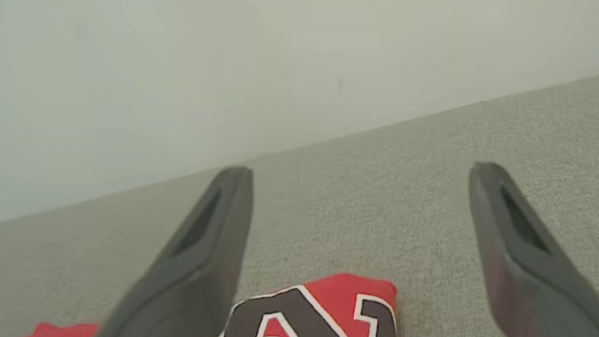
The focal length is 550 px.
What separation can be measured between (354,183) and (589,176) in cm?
15.5

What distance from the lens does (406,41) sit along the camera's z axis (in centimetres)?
58.1

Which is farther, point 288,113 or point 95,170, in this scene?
point 95,170

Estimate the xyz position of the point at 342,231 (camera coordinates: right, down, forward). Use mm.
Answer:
(26, 38, 326)

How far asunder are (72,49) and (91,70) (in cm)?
3.1

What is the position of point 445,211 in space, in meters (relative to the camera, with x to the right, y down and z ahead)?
(0.085, 0.025, 0.305)

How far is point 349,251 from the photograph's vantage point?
0.305 meters

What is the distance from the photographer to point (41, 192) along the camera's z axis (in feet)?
2.569

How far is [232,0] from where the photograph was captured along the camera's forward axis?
1.982ft

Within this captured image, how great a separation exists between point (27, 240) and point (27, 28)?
0.290 metres

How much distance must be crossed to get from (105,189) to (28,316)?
0.397 metres

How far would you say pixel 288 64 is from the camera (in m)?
0.624

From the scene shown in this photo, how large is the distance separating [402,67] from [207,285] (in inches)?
21.32

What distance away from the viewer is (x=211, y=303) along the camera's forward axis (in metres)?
0.088

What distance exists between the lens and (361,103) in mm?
626

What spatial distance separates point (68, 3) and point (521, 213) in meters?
0.662

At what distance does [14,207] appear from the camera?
0.804 meters

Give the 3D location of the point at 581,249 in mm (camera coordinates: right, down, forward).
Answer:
(134, 39, 239)

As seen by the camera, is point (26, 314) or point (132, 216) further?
point (132, 216)

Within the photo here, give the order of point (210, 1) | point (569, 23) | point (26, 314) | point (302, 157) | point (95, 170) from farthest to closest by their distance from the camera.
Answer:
point (95, 170), point (210, 1), point (569, 23), point (302, 157), point (26, 314)

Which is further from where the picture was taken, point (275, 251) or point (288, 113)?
point (288, 113)

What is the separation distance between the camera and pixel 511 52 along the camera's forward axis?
1.838 feet

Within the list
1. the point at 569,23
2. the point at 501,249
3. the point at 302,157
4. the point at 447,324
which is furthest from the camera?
the point at 569,23
